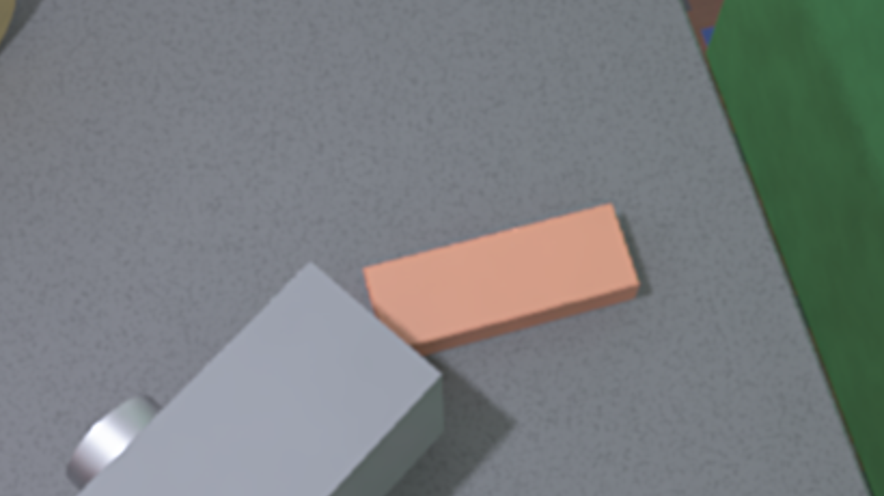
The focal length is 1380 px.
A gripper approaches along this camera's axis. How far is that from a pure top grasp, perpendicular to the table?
21°

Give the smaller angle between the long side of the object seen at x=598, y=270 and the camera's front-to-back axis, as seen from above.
76°

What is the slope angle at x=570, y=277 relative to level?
0°

